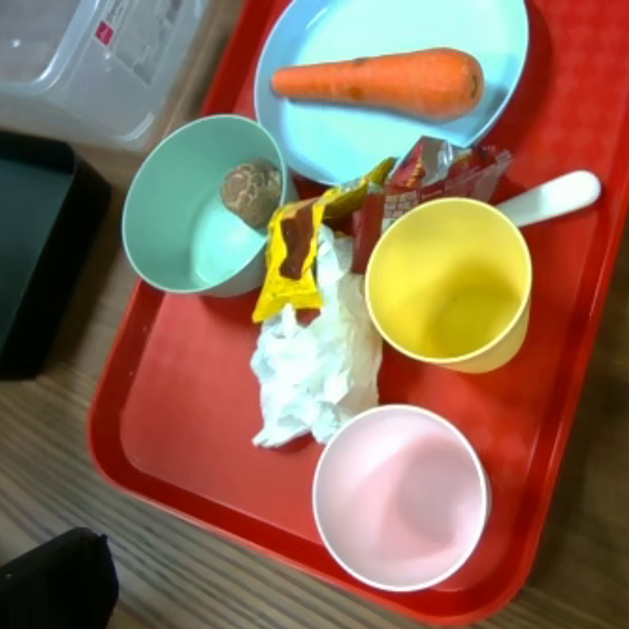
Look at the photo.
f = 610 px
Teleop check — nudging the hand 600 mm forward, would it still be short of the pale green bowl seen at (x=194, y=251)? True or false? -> False
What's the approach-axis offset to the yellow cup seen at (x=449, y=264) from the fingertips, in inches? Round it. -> 9 in
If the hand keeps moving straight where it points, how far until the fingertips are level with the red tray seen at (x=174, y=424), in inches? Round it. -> 11 in
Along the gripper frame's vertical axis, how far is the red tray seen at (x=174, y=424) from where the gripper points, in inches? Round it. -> Down by 6 in
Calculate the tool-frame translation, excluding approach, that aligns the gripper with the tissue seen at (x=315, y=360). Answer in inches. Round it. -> Left by 2 in, then down by 3 in
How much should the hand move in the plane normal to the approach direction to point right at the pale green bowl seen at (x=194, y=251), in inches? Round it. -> Left by 5 in, then down by 2 in
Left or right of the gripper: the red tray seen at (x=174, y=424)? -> Left
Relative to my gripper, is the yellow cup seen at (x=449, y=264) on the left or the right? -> Right
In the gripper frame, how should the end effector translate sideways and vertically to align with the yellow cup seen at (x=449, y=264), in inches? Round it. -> Right by 1 in, then down by 1 in
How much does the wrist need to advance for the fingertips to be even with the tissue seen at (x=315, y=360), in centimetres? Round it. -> 21 cm
